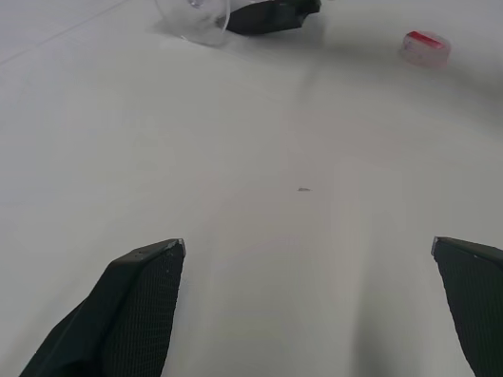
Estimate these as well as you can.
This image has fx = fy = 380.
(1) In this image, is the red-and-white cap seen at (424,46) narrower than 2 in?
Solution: Yes.
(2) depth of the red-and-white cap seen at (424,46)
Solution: Close to 12.3 in.
